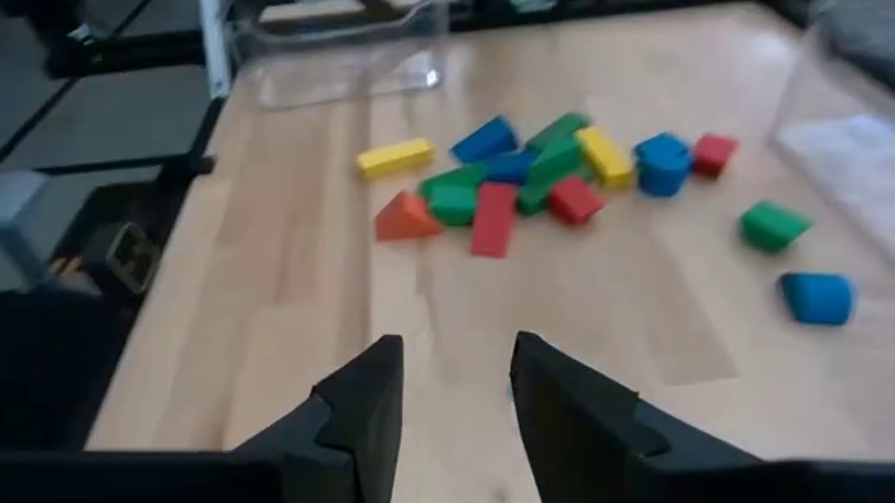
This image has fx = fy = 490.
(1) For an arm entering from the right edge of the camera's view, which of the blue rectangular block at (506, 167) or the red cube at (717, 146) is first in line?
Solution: The red cube.
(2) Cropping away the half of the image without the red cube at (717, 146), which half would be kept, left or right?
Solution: Right.
